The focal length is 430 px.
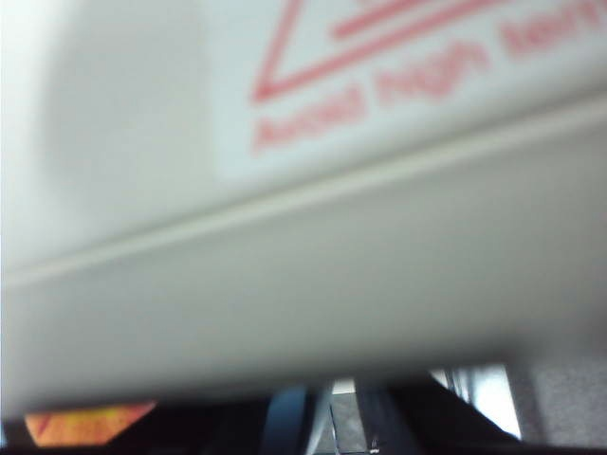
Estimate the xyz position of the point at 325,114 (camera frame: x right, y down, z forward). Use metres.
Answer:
(0.003, -0.023, 0.088)

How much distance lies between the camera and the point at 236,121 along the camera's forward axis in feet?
0.305

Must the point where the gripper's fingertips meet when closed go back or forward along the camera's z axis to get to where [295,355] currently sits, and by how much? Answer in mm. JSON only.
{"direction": "back", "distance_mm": 49}

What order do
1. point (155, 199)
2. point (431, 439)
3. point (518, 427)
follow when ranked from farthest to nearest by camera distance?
point (518, 427) → point (155, 199) → point (431, 439)

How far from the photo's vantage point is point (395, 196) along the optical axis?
0.076m

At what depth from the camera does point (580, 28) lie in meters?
0.079

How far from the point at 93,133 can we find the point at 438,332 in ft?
0.296

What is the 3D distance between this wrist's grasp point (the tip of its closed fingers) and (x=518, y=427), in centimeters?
13.0

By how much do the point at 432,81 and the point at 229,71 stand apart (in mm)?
44

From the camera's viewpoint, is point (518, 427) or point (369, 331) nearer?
point (369, 331)

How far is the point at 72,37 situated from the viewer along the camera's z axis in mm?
111

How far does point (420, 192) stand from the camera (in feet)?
0.247

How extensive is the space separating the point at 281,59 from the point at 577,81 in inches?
2.25

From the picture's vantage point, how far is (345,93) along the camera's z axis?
8.8 centimetres

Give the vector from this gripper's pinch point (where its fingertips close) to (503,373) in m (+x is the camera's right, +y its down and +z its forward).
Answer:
(0.087, 0.038, 0.075)

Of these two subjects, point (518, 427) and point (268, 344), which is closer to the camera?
point (268, 344)

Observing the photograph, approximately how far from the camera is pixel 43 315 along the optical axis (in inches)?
3.58

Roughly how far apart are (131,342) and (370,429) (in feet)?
0.180

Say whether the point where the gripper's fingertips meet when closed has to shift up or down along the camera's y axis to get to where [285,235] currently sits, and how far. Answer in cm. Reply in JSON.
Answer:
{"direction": "up", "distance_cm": 2.8}

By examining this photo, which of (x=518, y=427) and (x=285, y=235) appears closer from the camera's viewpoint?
(x=285, y=235)

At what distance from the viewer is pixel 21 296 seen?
9.4 centimetres

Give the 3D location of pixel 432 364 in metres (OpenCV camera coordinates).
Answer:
(0.020, 0.023, 0.070)

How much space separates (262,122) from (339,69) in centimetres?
1.9

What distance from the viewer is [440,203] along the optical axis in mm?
74

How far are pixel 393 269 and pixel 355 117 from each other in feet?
0.108

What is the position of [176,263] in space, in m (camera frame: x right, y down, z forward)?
(-0.026, 0.007, 0.084)

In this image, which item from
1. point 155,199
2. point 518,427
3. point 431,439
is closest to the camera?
point 431,439
